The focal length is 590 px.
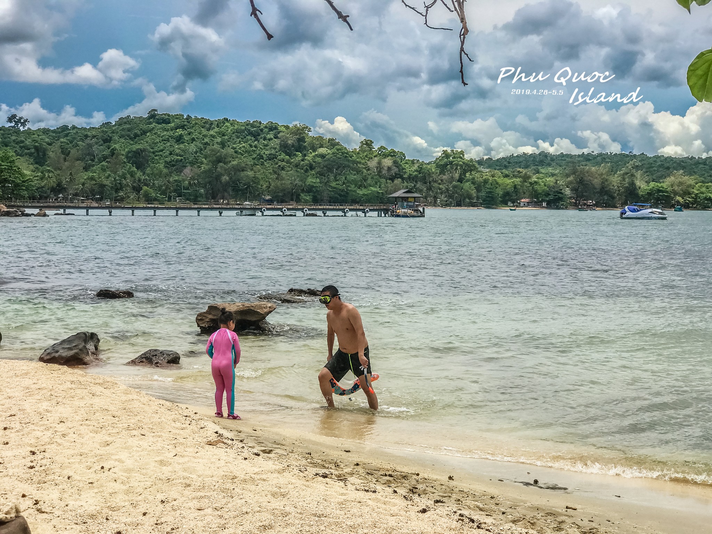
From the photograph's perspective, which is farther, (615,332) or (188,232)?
(188,232)

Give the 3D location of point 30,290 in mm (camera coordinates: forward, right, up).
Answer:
(22156, -12237, -894)

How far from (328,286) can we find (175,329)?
859cm

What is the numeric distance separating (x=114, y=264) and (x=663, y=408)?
1243 inches

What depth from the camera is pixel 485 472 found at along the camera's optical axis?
21.8 ft

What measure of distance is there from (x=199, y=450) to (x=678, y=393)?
27.7 ft

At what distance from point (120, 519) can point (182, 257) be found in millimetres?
37446

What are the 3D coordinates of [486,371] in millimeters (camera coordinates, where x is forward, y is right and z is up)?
(11969, 2655, -2119)

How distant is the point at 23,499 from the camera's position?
4.25 metres

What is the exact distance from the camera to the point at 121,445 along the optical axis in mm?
5770

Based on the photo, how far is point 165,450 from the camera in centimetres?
575

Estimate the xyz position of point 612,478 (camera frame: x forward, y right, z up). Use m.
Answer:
(6.73, 2.92, -2.41)

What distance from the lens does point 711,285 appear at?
89.1 feet

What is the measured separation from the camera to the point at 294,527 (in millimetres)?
4148

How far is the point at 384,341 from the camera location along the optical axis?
48.5 feet

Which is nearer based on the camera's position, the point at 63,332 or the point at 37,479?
the point at 37,479

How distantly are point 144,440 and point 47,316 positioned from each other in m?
12.5

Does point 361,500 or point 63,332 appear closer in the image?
point 361,500

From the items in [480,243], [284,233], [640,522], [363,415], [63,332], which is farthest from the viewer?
[284,233]

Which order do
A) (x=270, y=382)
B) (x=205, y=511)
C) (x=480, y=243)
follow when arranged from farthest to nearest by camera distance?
(x=480, y=243) → (x=270, y=382) → (x=205, y=511)

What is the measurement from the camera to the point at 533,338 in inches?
603

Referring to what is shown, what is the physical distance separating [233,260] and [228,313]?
1245 inches

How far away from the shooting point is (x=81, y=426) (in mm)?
6207
